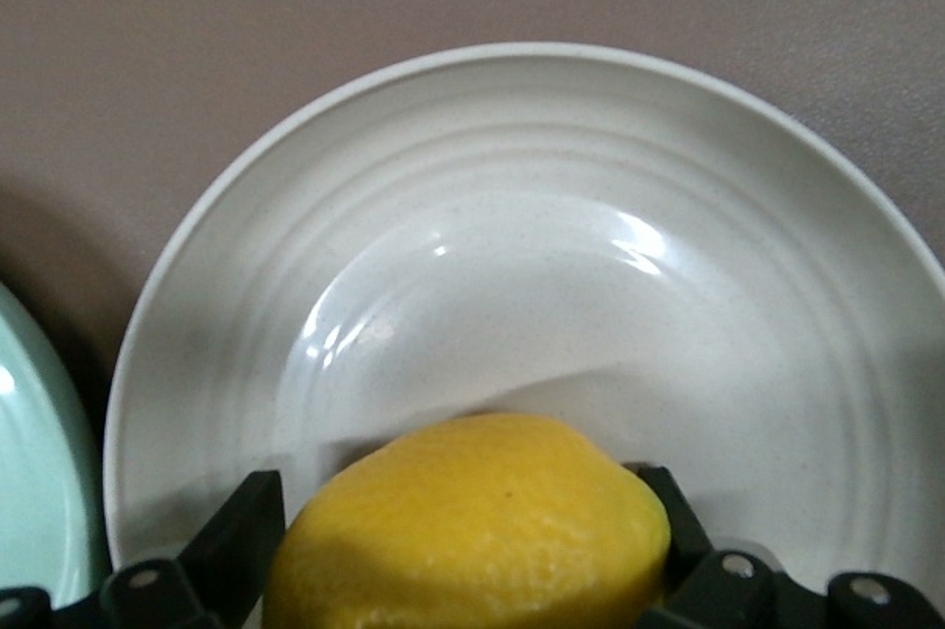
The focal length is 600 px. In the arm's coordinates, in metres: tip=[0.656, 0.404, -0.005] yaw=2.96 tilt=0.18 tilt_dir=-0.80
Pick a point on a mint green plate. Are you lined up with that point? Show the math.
Mint green plate: pixel (67, 489)
Spot straight below the gripper: (462, 477)
Gap right in the picture ≈ -0.092 m
Gap up in the picture ≈ 0.004 m
Picture right, in the arm's axes = (cos(yaw), sin(yaw)) = (cos(2.96), sin(2.96)) = (-0.984, 0.181)
Picture up, in the arm's axes = (-sin(yaw), cos(yaw)) = (-0.181, -0.984)
Move = gap right × picture right + gap up × picture up = -0.092 × (-0.984, 0.181) + 0.004 × (-0.181, -0.984) = (0.090, -0.021) m
Goal = tip + move = (0.656, 0.404) + (0.090, -0.021) = (0.746, 0.383) m
Length of the move = √(0.090² + (-0.021)²) = 0.092 m
Lined up (within 0.02 m)? 0.092 ≥ 0.02, so no
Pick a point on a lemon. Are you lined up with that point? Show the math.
Lemon: pixel (486, 520)
Spot straight below the gripper: (462, 477)
Gap right in the picture ≈ 0.015 m
Gap up in the picture ≈ 0.013 m (as if seen from straight overhead; perspective puts the point's pixel below the landing spot)
Picture right, in the arm's axes = (cos(yaw), sin(yaw)) = (cos(2.96), sin(2.96)) = (-0.984, 0.181)
Picture up, in the arm's axes = (-sin(yaw), cos(yaw)) = (-0.181, -0.984)
Move = gap right × picture right + gap up × picture up = 0.015 × (-0.984, 0.181) + 0.013 × (-0.181, -0.984) = (-0.017, -0.010) m
Goal = tip + move = (0.656, 0.404) + (-0.017, -0.010) = (0.639, 0.394) m
Length of the move = √((-0.017)² + (-0.010)²) = 0.01972 m
Lined up (within 0.02 m)? 0.01972 < 0.02, so yes
